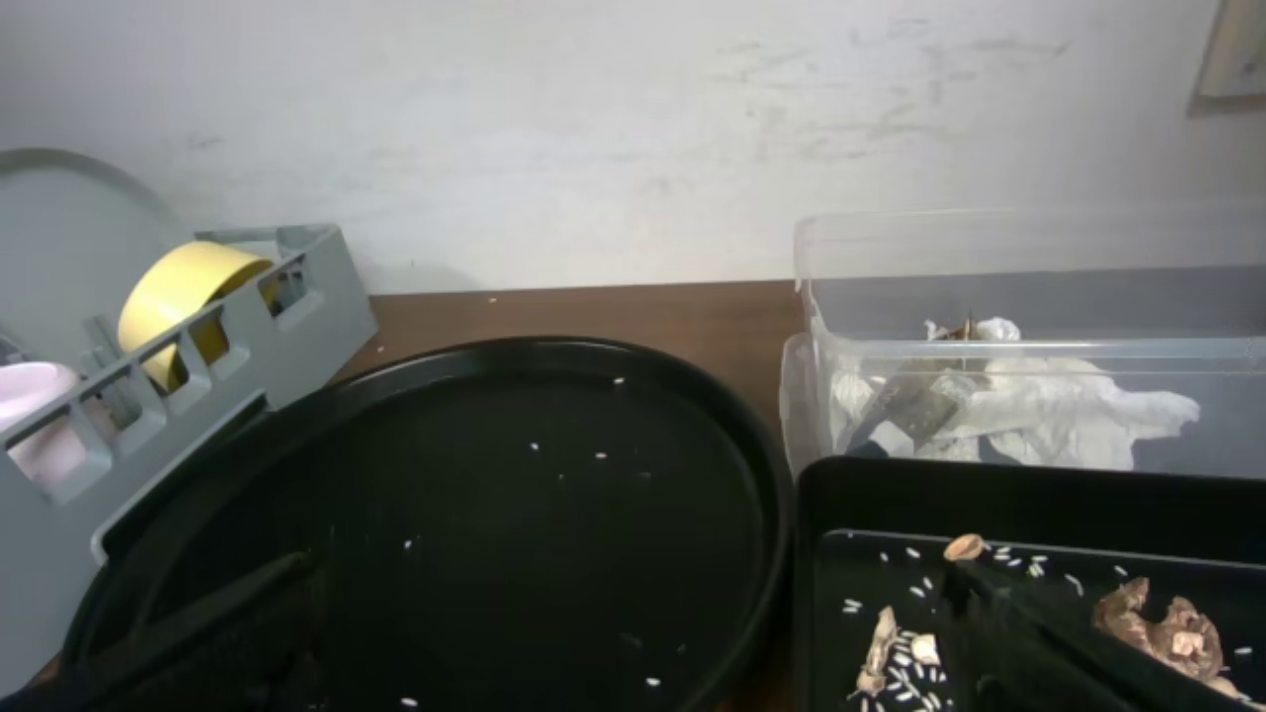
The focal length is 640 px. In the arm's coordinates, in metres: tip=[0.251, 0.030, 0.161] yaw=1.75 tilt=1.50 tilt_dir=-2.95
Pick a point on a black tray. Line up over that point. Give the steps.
Black tray: pixel (1172, 527)
Spot straight below the gripper: below the picture
Gap right in the picture: about 0.226 m
Gap up in the picture: about 0.148 m
Picture right, in the arm's axes = (cos(yaw), sin(yaw)) = (cos(1.75), sin(1.75)) = (-0.178, 0.984)
Picture up, in the arm's axes = (-sin(yaw), cos(yaw)) = (-0.984, -0.178)
Move = gap right * picture right + gap up * picture up = 0.226 * (-0.178, 0.984) + 0.148 * (-0.984, -0.178) = (-0.186, 0.196) m
Target = tip + move = (0.251, 0.030) + (-0.186, 0.196) = (0.065, 0.226) m
Distance to move = sqrt((-0.186)^2 + 0.196^2) = 0.270 m
Lined up before the move (within 0.02 m)? 0.270 >= 0.02, so no
